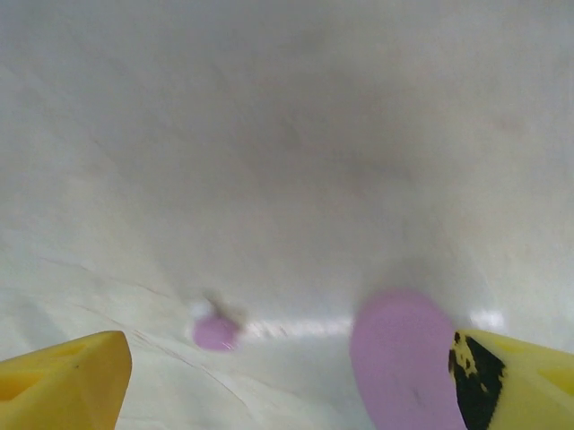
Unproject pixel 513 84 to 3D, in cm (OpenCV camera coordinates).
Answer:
(8.4, -4.8, 12.7)

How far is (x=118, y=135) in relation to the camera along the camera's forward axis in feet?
0.571

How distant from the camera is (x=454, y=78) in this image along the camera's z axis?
0.431 ft

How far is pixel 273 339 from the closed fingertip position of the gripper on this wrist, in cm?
8.1

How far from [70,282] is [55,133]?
0.272 feet

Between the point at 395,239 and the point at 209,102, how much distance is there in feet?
0.333

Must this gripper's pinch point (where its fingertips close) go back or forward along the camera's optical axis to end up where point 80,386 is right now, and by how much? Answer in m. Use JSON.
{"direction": "back", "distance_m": 0.020}

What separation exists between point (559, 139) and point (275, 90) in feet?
0.356

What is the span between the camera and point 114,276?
18.9cm

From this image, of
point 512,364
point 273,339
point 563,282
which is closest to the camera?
point 512,364

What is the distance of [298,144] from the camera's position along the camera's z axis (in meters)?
0.151

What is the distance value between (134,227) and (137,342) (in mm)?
65

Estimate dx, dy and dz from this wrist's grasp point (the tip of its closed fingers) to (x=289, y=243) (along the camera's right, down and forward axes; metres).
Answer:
(0.001, -0.023, 0.067)

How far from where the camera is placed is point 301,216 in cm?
15.6

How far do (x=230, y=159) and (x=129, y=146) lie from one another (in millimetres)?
54

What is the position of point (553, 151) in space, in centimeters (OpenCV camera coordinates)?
(9.8, -2.3, 12.7)

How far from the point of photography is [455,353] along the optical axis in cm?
9.1

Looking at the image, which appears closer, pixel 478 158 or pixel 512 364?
pixel 512 364

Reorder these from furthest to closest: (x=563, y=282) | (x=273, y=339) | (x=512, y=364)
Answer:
(x=273, y=339), (x=563, y=282), (x=512, y=364)

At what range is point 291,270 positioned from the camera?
0.162m

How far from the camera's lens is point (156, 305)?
185mm

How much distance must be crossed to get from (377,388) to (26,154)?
0.212 metres

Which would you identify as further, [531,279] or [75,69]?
[75,69]

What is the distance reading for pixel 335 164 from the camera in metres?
0.148

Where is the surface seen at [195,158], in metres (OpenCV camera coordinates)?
(-0.041, -0.027, 0.165)

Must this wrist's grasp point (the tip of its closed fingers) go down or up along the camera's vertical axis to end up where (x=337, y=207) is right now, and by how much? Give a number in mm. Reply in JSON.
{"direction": "up", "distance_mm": 39}

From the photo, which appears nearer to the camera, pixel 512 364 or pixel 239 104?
pixel 512 364
